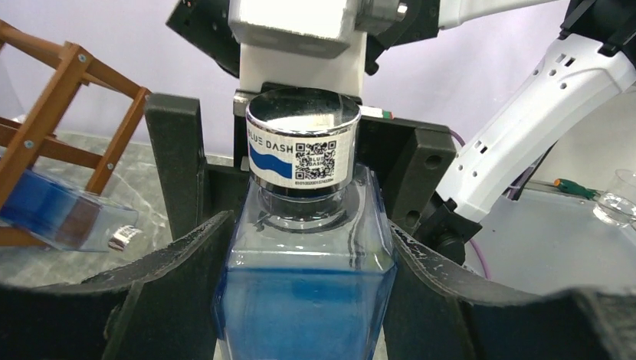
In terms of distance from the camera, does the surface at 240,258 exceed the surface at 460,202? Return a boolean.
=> false
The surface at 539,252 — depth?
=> Roughly 55.4 centimeters from the viewpoint.
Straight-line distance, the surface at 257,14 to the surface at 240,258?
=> My estimate is 7.9 centimeters.
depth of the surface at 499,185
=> Around 34.1 centimeters.
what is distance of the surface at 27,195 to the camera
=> It's 35.5 centimeters away.
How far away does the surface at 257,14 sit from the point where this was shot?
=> That's 10.8 centimeters.
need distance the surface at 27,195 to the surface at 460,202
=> Around 46.4 centimeters.
